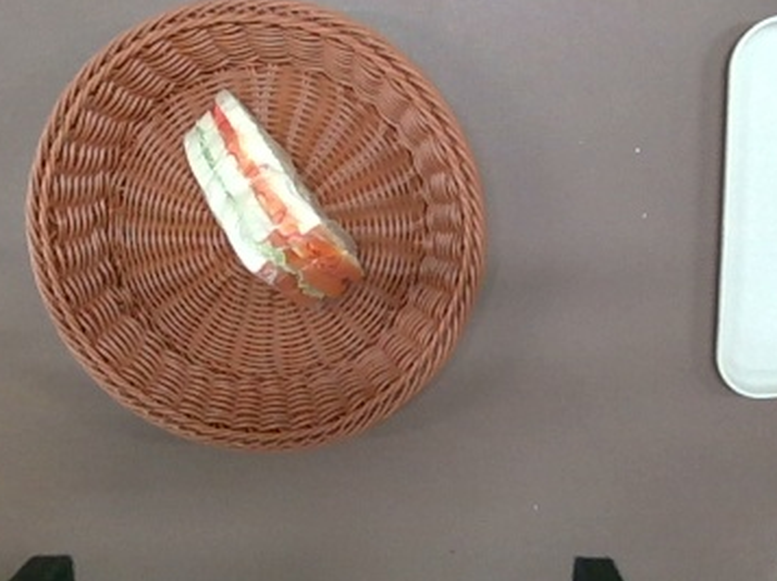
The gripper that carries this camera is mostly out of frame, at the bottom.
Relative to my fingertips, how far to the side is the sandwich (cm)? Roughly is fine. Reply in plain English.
Estimate: 6cm left.
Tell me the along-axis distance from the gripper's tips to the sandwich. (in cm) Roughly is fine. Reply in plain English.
Approximately 34cm.
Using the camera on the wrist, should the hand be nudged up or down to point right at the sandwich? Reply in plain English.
Go up.
